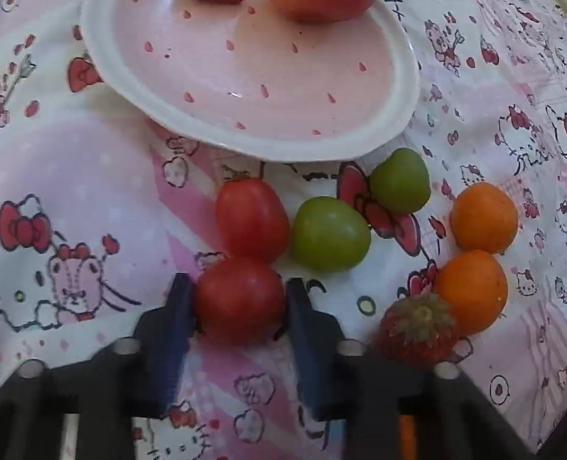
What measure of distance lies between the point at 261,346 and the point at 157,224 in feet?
0.21

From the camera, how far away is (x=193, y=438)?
9.7 centimetres

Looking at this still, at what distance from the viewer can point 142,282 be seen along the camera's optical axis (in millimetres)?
119

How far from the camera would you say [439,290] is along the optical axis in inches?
5.74

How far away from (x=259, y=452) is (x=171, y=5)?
0.23m

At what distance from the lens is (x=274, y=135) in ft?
0.48

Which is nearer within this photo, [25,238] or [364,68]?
[25,238]

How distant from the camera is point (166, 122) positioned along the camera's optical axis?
114 millimetres

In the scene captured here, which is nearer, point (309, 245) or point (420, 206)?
point (309, 245)

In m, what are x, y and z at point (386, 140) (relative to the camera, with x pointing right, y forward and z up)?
(0.050, 0.148, 0.042)

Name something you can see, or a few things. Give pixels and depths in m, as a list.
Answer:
- pink plate (214,86): 0.154 m
- red tomato (239,300): 0.107 m
- cloth (24,160): 0.101 m
- strawberry (418,331): 0.110 m

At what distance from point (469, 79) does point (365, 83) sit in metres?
0.12

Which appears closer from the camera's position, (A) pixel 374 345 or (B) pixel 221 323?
(B) pixel 221 323

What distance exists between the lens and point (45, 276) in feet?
0.33

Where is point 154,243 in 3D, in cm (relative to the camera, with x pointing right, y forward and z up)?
(-5.1, 12.4, -0.6)

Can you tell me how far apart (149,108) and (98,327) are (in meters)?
0.09

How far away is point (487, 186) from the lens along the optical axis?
0.16 meters

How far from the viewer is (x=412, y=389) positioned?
0.07m
